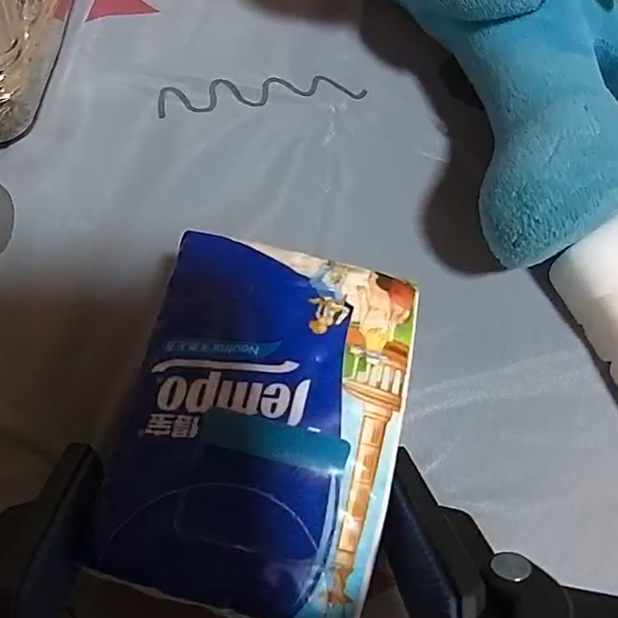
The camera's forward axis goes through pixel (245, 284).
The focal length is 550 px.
Along the camera axes (x forward, y left, z up), how far is the blue tissue pack from the camera in each direction? Give signed values in cm.
Answer:
(9.2, -0.2, -2.7)
Can you work out the 3D position of the plush toy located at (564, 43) relative to the camera? Please use x forward, y left, z up and give the numbers in cm.
Answer:
(13.0, -9.9, 8.0)
